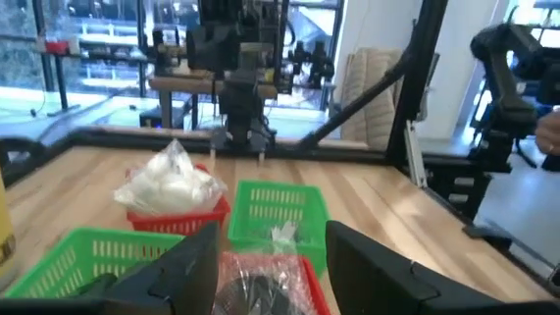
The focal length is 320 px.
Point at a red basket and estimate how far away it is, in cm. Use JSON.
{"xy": [183, 225], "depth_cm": 35.3}
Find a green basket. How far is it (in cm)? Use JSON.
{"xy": [96, 251], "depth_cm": 31.2}
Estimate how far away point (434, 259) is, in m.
0.404
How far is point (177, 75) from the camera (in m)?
2.006
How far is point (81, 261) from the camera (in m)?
0.309
